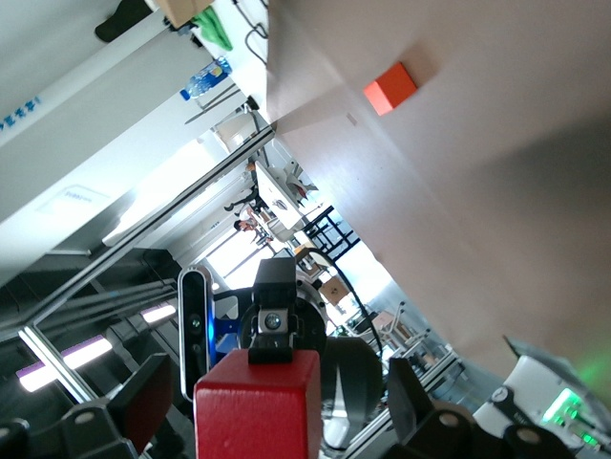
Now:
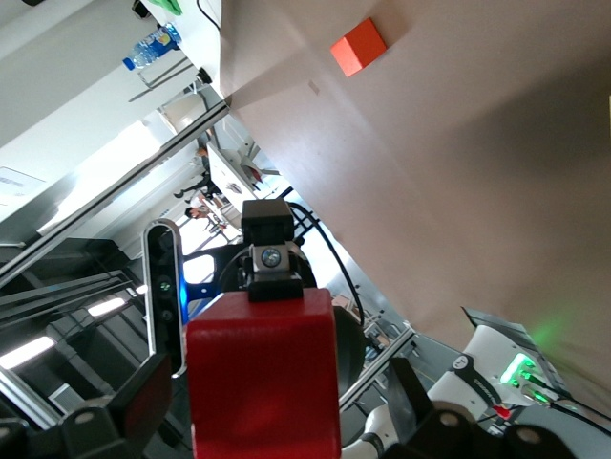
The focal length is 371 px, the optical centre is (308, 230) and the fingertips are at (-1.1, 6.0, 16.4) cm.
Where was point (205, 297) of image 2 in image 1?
[230, 332]
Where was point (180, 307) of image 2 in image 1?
[208, 342]
